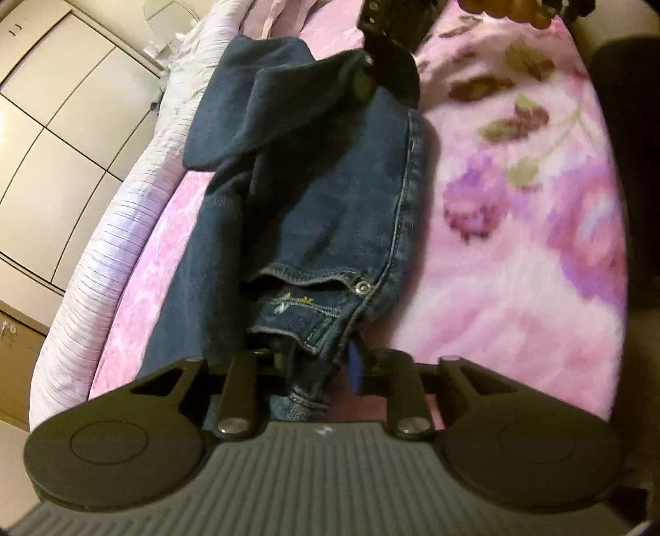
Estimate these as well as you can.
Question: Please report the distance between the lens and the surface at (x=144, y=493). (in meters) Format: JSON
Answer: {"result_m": 0.036}

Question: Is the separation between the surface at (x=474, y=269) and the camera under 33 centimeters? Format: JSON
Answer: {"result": true}

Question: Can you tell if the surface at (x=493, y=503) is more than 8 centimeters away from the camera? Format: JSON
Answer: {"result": false}

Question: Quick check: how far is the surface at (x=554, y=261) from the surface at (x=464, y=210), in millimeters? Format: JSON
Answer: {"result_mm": 68}

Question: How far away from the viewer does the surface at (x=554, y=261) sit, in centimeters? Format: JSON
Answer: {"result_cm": 12.8}

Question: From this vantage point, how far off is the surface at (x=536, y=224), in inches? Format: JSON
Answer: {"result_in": 5.6}

